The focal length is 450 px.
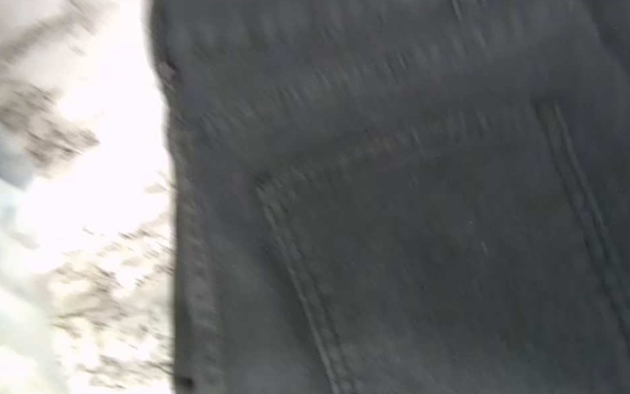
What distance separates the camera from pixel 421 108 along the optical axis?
0.217 metres

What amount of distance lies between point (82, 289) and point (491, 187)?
22.7cm

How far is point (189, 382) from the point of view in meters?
0.219

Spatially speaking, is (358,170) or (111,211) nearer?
(358,170)

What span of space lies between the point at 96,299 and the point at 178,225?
67 millimetres

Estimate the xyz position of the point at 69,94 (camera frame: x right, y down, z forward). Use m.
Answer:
(-0.173, -0.068, 0.290)

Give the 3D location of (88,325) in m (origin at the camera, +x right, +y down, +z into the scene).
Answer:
(-0.136, 0.071, 0.247)

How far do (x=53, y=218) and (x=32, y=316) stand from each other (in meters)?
0.059

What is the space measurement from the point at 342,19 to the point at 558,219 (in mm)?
129

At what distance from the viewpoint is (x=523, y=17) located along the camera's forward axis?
0.229 m

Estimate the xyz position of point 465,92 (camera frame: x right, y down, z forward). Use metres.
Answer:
(0.064, -0.044, 0.219)

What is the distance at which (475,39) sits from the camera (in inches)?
8.83

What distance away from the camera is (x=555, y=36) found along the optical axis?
0.227 metres

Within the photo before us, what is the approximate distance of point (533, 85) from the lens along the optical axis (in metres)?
0.220

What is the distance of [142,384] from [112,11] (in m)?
0.236

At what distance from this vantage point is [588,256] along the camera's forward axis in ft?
0.669

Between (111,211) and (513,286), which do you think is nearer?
(513,286)

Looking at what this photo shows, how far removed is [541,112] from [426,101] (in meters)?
0.047

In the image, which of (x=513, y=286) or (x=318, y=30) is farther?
(x=318, y=30)

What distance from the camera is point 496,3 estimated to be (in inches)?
9.04

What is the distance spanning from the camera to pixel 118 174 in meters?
0.267
